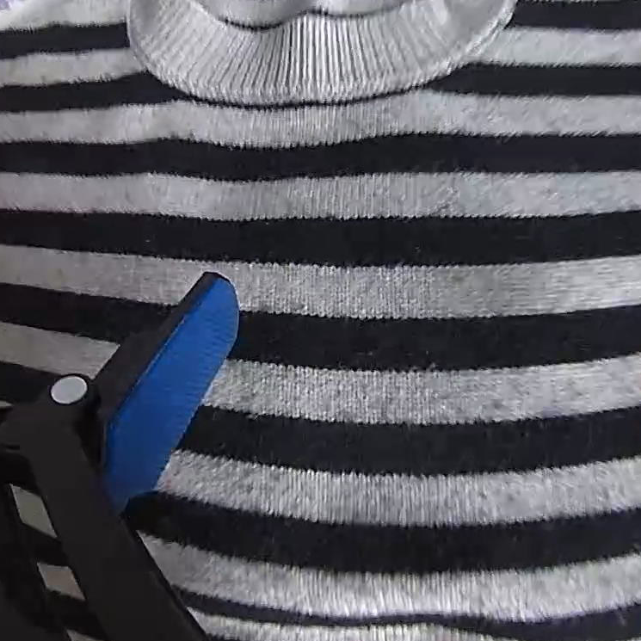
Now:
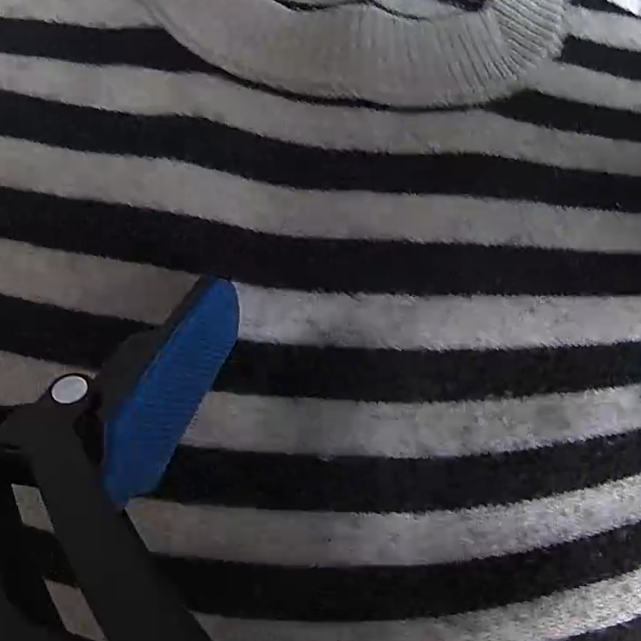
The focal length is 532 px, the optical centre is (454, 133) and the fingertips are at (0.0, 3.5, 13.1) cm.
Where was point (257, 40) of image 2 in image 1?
[219, 65]
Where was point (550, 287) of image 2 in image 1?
[485, 256]
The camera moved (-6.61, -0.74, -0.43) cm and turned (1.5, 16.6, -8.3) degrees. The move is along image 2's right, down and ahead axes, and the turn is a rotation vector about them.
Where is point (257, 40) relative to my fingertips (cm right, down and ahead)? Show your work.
In image 1: (219, 65)
Lens distortion: significant, but it mostly cancels in the depth
With the camera's turn undone = (219, 65) rotated by (-1.5, -16.6, 8.3) degrees = (18, 15)
Parallax in x = 18 - 257 = -239 px
Pixels from centre = 18 - 454 = -436 px
Depth = (focal length × move right - pixels from centre × move ahead) / parallax = (532 × (-6.61) - (-436) × (-0.43)) / (-239) = (-3516.52 - 187.48) / (-239) = -3704 / (-239) = 15.5 cm
Right of the camera ≈ -6.1 cm
Down from the camera ≈ -2.9 cm
Offset = (right, down, depth) - fingertips = (-6.1, -2.9, 15.5) - (0.0, 3.5, 13.1) = (-6.1, -6.4, 2.4) cm
If I closed now, would that point be between the fingertips? no
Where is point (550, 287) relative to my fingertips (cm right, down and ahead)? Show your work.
In image 1: (485, 256)
Lens distortion: small
With the camera's turn undone = (485, 256) rotated by (-1.5, -16.6, 8.3) degrees = (309, 267)
Parallax in x = 309 - 550 = -241 px
Pixels from centre = 309 - 454 = -145 px
Depth = (focal length × move right - pixels from centre × move ahead) / parallax = (532 × (-6.61) - (-145) × (-0.43)) / (-241) = (-3516.52 - 62.35) / (-241) = -3578.87 / (-241) = 14.9 cm
Right of the camera ≈ 2.8 cm
Down from the camera ≈ 4.5 cm
Offset = (right, down, depth) - fingertips = (2.8, 4.5, 14.9) - (0.0, 3.5, 13.1) = (2.8, 1.0, 1.8) cm
If I closed now, would that point be between the fingertips? maybe
